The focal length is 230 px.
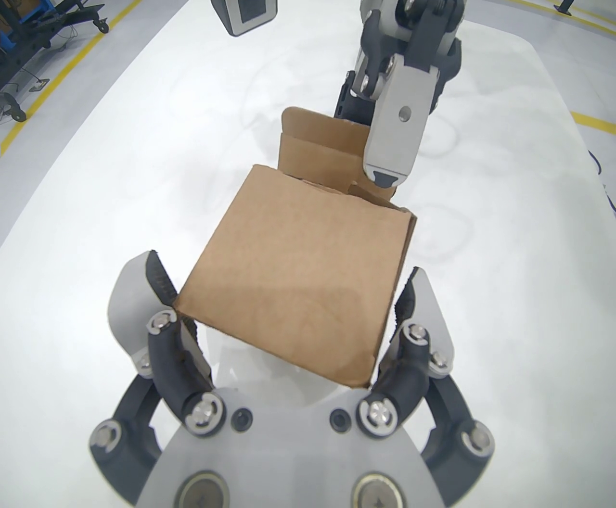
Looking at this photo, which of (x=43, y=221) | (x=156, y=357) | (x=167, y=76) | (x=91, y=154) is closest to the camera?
(x=156, y=357)

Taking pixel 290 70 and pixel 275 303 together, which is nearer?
pixel 275 303

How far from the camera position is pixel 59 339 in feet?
0.51

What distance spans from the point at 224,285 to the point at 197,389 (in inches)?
1.39

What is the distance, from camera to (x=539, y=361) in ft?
0.51

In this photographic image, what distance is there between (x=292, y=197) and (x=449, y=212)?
168 millimetres

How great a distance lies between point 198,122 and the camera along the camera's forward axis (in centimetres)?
23.8

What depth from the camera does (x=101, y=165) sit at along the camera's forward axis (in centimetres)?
21.7

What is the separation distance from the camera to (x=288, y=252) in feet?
0.31

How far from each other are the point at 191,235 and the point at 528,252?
287mm

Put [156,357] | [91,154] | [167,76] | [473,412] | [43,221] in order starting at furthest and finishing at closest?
[167,76], [91,154], [43,221], [473,412], [156,357]

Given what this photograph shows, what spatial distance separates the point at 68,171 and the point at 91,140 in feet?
0.14

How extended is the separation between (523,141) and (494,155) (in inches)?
2.16

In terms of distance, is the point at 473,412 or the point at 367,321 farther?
the point at 473,412

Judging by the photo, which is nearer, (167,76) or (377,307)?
(377,307)

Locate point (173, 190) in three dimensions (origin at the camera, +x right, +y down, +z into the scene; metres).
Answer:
(-0.109, -0.061, 0.205)

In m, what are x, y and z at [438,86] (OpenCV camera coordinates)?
(0.067, -0.080, 0.101)

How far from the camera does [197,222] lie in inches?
7.58

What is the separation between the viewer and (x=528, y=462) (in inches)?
5.12

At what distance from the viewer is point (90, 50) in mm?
1423

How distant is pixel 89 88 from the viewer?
124.7cm

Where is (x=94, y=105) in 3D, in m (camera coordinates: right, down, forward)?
(-1.111, -0.848, 1.182)

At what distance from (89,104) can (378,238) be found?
71.64 inches
